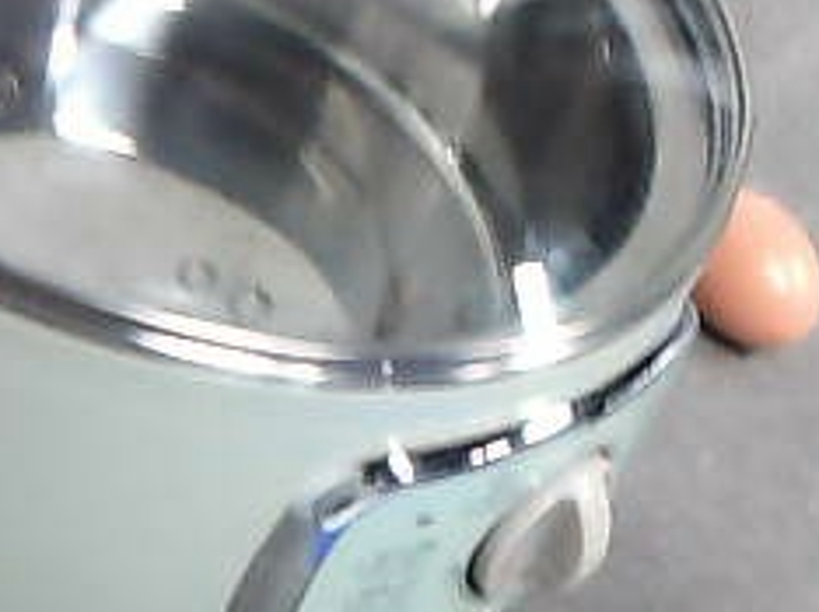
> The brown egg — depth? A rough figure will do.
53 centimetres
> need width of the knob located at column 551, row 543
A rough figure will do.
3 centimetres
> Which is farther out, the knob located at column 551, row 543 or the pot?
the pot
